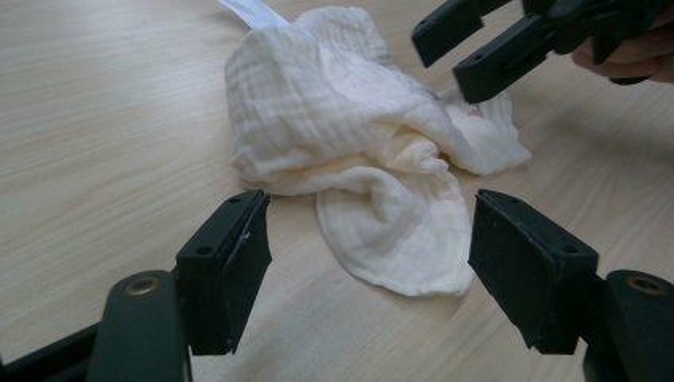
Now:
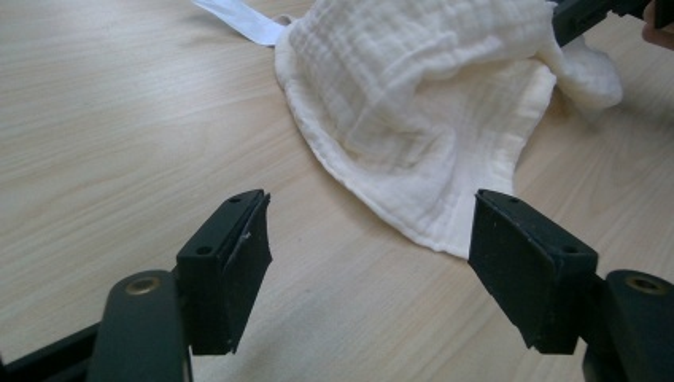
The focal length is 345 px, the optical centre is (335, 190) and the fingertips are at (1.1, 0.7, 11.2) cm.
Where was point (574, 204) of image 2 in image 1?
[592, 205]
